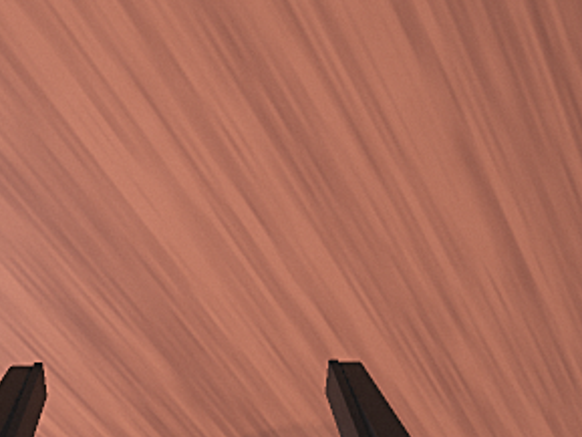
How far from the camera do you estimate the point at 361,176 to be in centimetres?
21.3

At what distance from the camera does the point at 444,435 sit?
0.276m

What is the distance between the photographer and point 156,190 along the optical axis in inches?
7.62

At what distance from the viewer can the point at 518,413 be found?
281 mm

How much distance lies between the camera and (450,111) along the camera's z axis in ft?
0.694

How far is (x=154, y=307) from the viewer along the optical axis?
0.212 metres

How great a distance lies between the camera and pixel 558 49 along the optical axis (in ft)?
0.699
